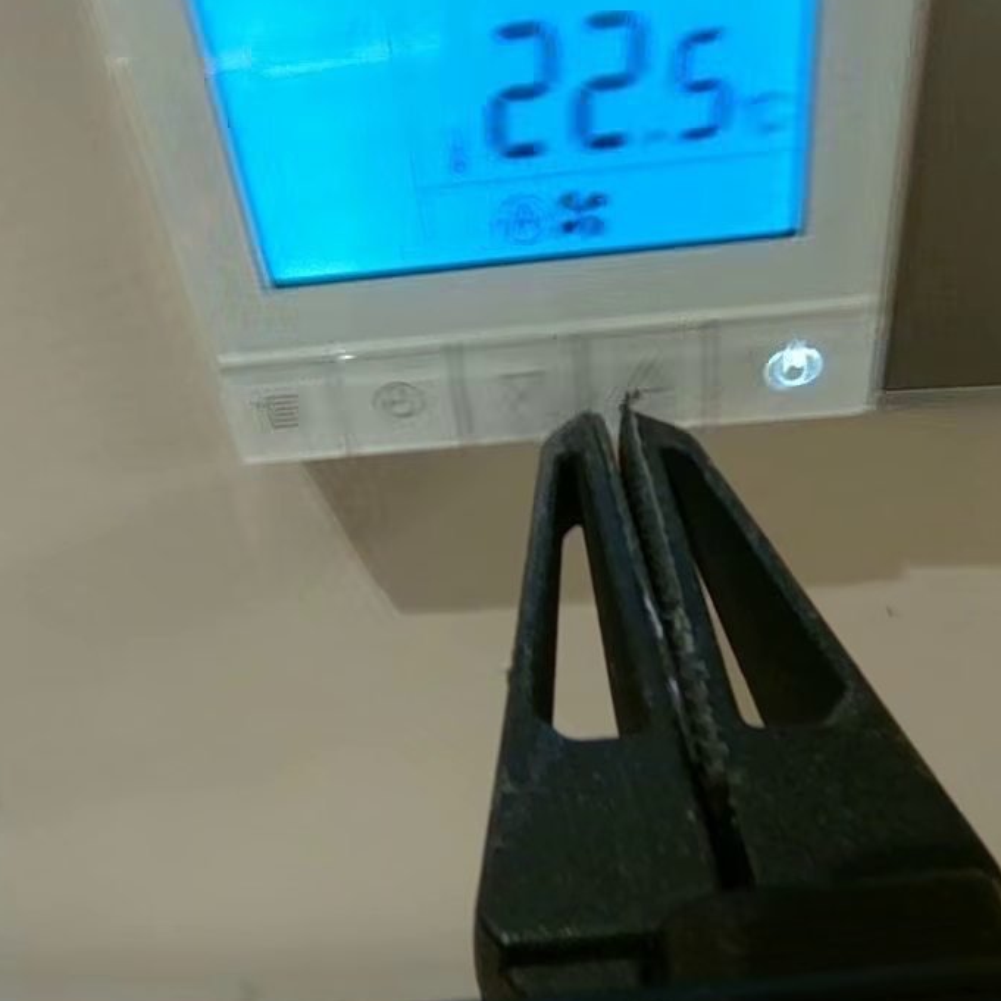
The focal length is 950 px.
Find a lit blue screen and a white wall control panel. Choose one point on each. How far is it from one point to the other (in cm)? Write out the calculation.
Lit blue screen: pixel (501, 109), depth ≈ 10.7 cm
White wall control panel: pixel (869, 153), depth ≈ 10.8 cm
Difference across the image ≈ 4.2 cm
Depth difference = 10.8 - 10.7 = 0.1 cm
Straight-line distance = sqrt(difference across the image^2 + depth difference^2) = sqrt(4.2^2 + 0.1^2) = 4.2 cm
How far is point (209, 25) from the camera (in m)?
0.103
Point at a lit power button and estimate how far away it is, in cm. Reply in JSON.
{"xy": [794, 368], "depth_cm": 12.3}
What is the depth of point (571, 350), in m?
0.124
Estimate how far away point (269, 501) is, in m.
0.164
